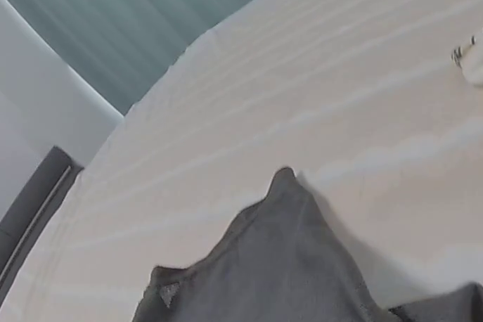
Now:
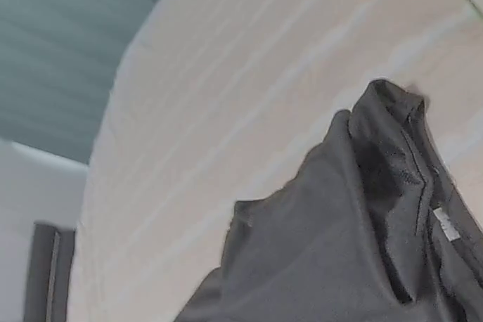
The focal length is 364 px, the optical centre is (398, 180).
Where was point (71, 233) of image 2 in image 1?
[75, 176]
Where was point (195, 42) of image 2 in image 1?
[258, 59]
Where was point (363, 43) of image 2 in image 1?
[462, 186]
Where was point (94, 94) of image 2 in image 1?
[160, 59]
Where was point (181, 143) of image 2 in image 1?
[185, 170]
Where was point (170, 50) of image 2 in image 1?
[234, 54]
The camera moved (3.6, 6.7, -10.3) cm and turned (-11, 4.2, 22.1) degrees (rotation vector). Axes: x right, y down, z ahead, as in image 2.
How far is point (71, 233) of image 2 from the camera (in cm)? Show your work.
Match in image 1: (75, 176)
Lens distortion: too large to triangulate
Depth by eye ≈ 178.3 cm
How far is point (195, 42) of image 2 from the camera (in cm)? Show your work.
Match in image 1: (258, 59)
Lens distortion: too large to triangulate
Depth by eye ≈ 55.5 cm
